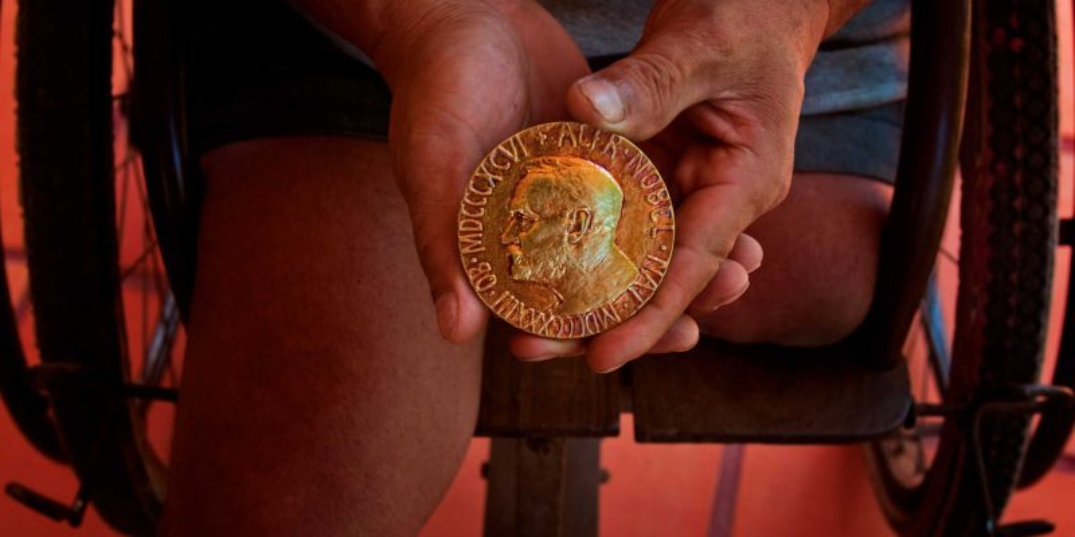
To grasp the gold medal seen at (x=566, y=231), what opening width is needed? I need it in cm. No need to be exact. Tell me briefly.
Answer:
Measured across, the gold medal seen at (x=566, y=231) comes to 7 cm.
